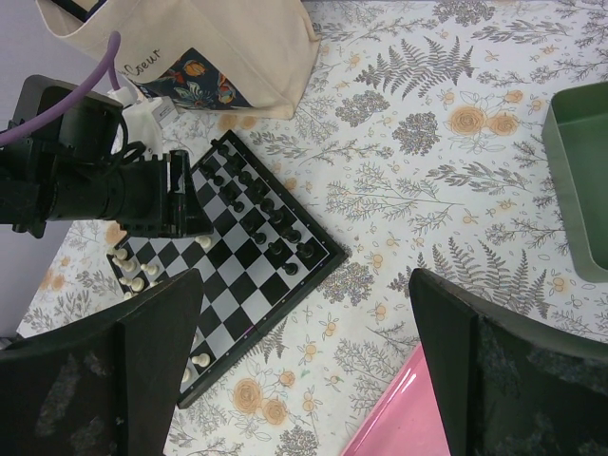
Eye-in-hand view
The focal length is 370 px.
Does moving the cream-white pawn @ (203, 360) to the image centre require increasing its x-coordinate?
yes
For a person standing where the camera is and facing the same way, which hand, right or left, is farther from the green tray @ (575, 132)?
left
